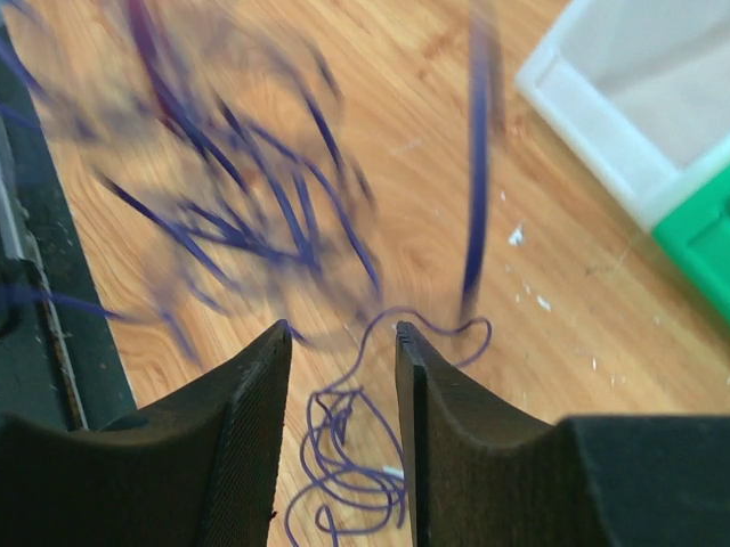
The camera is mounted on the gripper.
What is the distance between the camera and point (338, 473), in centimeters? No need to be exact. 23
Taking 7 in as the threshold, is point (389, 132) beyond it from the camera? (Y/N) Y.
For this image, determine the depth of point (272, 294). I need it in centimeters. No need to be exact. 28
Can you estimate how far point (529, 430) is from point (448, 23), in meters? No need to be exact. 0.36
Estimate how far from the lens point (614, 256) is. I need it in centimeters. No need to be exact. 26
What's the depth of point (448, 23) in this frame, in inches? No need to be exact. 14
